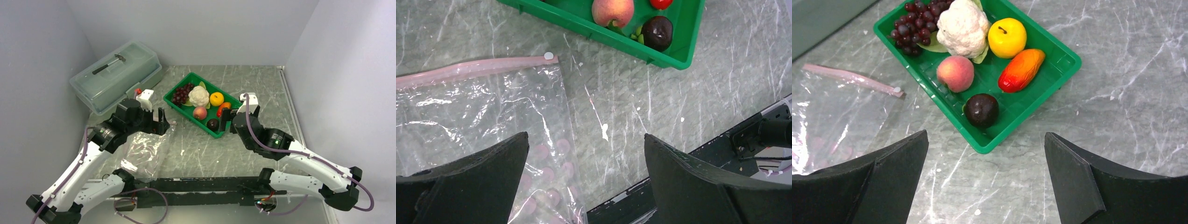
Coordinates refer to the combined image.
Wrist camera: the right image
Operator: how far left-right is the green tray at 1014,124 relative to the hand
Answer in a sentence.
Robot: Centering the tool tip on the green tray at 1014,124 calls for a sideways translation of 4.1 centimetres right.
Operator: Distance the end effector must still advance to draw even with the green tray at 1014,124? Answer in a sentence.
Robot: Projected onto the approach axis, the distance from the fingertips to the green tray at 1014,124 comes to 12.0 centimetres.
